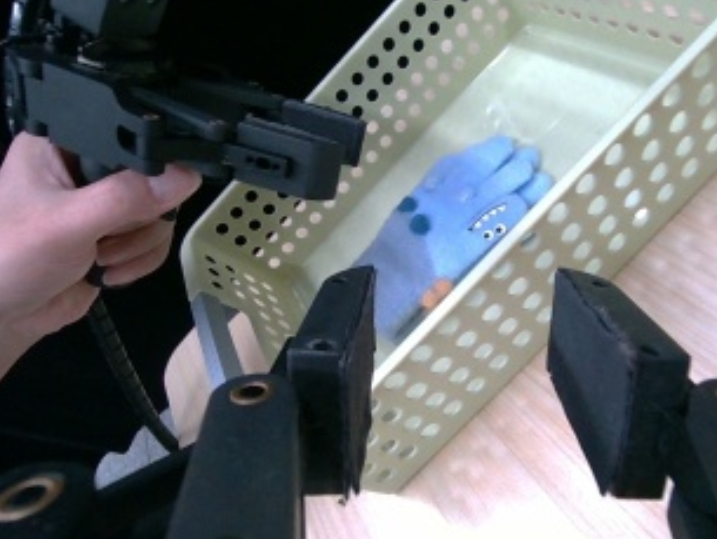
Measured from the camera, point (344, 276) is 10.1 cm away.
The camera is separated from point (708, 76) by 18.0 cm.
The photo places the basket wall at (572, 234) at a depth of 19.7 cm.
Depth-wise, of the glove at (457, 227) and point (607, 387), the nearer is point (607, 387).
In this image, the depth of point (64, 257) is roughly 23.0 cm.
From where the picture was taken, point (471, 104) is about 36.1 cm away.
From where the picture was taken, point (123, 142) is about 19.4 cm away.
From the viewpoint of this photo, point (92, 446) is 131.6 cm away.
